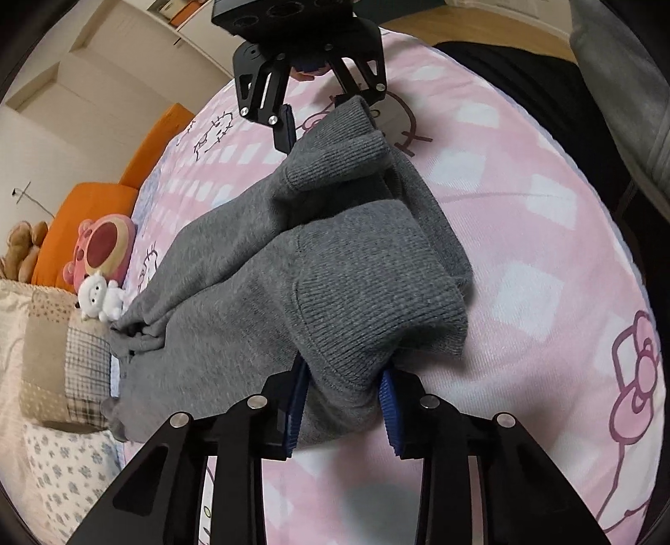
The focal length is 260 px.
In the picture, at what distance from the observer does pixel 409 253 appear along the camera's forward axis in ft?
0.30

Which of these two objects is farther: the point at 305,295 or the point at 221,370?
the point at 221,370

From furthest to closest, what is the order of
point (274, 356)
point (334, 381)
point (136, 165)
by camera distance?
point (136, 165), point (274, 356), point (334, 381)

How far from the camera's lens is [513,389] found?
80 mm

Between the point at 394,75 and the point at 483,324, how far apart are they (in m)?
0.23

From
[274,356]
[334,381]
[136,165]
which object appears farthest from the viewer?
[136,165]

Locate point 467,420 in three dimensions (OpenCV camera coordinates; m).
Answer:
(0.043, 0.047, 0.066)

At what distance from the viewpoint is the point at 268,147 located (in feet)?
0.88

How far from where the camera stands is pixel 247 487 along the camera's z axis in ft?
0.13

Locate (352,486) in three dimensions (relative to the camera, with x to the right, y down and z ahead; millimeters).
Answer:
(9, 110, 100)

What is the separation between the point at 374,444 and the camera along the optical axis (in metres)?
0.10

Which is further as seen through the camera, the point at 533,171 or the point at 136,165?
the point at 136,165

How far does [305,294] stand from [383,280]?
2.9 centimetres

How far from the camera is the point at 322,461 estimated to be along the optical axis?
114mm

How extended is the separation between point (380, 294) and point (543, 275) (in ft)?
0.26

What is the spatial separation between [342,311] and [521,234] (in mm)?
92

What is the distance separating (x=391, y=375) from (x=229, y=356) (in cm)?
10.4

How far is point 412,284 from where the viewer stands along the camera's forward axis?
8.5 centimetres

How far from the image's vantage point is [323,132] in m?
0.11

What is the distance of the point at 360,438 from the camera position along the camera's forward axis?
0.354ft

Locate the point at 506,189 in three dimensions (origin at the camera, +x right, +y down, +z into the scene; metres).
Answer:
(0.089, -0.044, 0.109)

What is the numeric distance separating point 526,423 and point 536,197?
107 mm

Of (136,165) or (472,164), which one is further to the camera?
(136,165)
